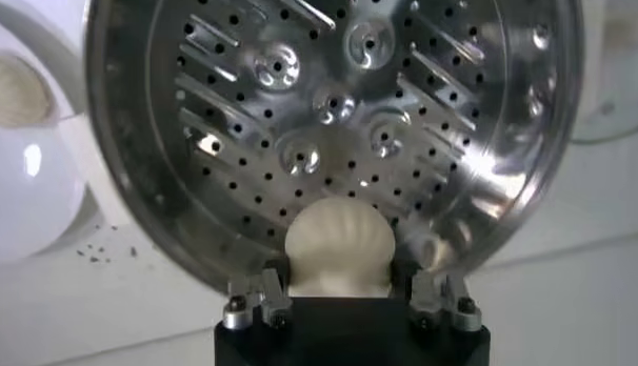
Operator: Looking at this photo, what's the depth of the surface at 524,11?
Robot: I'd estimate 234 millimeters.
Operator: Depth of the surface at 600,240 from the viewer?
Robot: Its depth is about 521 millimeters.
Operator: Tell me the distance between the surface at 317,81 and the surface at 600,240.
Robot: Straight line: 525 millimeters.
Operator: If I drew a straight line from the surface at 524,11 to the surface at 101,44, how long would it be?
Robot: The distance is about 266 millimeters.
